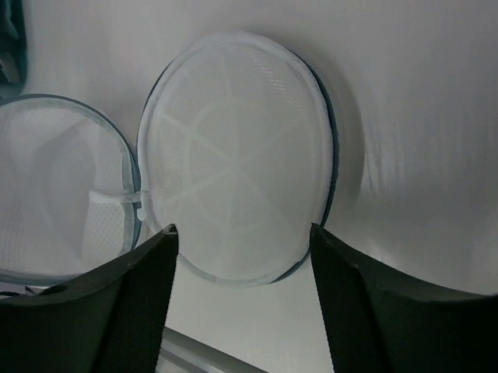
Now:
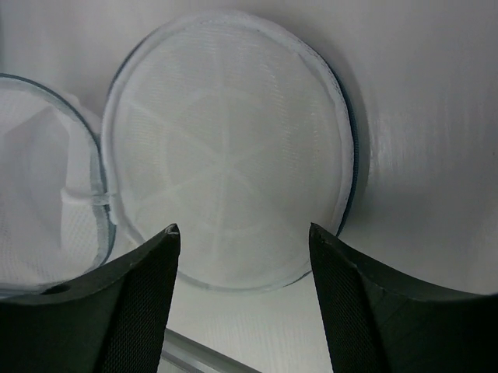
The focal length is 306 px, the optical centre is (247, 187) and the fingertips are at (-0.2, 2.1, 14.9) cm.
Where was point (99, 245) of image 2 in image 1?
[125, 240]
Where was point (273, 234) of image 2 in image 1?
[273, 228]
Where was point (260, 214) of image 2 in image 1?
[263, 210]
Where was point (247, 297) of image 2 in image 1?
[249, 290]
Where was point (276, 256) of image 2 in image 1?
[274, 249]
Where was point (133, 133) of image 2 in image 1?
[163, 139]
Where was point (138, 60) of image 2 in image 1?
[168, 77]
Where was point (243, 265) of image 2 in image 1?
[247, 258]
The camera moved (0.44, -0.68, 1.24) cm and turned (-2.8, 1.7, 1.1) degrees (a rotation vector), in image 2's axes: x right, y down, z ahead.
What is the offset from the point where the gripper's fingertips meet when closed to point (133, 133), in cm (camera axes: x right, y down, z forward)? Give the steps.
In image 1: (163, 139)
Lens distortion: too large to triangulate
Estimated depth: about 21.8 cm
Right of the camera = (x - centre x) * depth / focal length = (133 - 247) * 21.8 / 306 = -8.1 cm
Down from the camera = (y - centre y) * depth / focal length = (133 - 187) * 21.8 / 306 = -3.8 cm
From the fingertips = (right, down, depth) - fingertips = (-8.1, -3.8, 21.8) - (-0.2, 2.1, 14.9) = (-7.9, -5.9, 6.9) cm
Is that point where the fingertips would close? no
